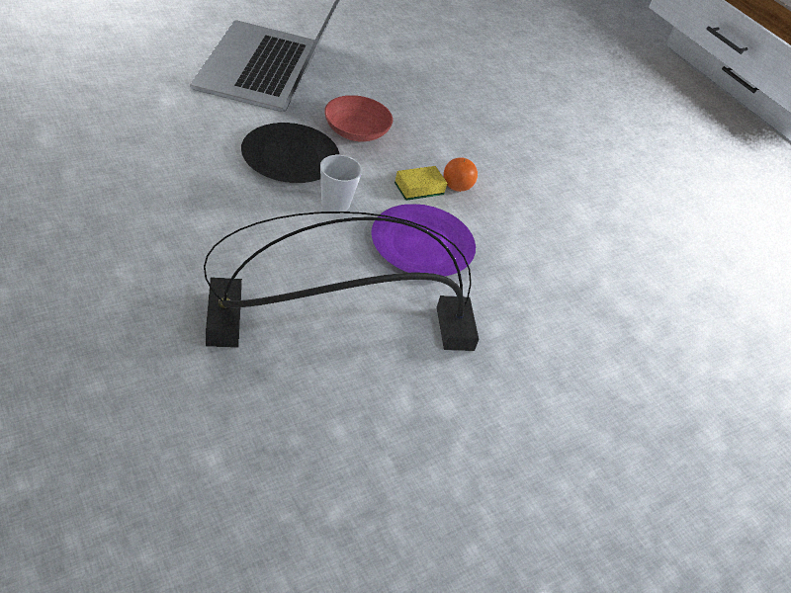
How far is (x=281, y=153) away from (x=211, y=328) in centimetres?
56.9

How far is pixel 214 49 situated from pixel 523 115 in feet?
2.660

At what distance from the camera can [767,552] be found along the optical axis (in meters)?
1.278

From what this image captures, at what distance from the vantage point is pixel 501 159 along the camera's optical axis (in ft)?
6.244

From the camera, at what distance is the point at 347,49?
6.983 feet

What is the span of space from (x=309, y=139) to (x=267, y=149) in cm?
10.6

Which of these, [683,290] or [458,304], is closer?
[458,304]

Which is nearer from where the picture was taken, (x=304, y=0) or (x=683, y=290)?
(x=683, y=290)

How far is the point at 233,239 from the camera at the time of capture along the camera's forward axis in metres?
1.556

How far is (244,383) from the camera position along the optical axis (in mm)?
1326

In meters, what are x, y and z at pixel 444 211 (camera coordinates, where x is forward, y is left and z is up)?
(1.702, -0.106, 0.185)

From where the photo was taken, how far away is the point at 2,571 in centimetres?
105.1

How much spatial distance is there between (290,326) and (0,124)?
81.0 centimetres

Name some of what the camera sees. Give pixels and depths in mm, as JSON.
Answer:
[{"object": "sponge", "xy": [420, 183], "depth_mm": 1727}, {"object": "laptop", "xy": [258, 64], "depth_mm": 1978}]

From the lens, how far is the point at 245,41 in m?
2.046

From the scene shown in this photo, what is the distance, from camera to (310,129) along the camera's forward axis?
1.827 meters

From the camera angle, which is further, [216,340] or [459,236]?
[459,236]

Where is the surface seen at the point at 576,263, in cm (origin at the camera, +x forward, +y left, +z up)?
(168.9, -38.9, 7.1)
